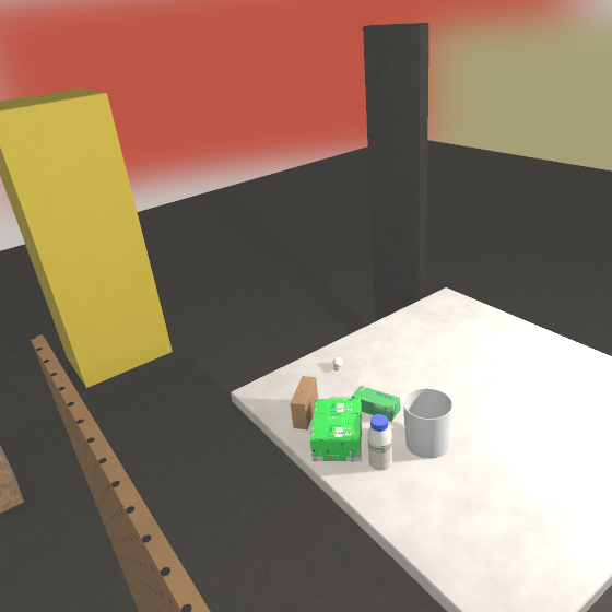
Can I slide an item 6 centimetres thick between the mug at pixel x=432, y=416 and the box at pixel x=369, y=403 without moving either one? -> no
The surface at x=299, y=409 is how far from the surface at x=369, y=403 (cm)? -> 14 centimetres
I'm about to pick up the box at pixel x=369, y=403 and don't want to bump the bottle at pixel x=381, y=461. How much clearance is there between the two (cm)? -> 9 centimetres
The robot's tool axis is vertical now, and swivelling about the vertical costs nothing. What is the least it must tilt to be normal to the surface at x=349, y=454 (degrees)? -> 90 deg
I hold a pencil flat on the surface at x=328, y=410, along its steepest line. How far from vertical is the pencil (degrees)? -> 90 deg
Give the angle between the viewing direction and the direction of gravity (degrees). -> 61 deg
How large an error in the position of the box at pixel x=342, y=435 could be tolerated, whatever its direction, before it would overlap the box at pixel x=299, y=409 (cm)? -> 1 centimetre
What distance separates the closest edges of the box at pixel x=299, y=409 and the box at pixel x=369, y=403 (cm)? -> 7 centimetres
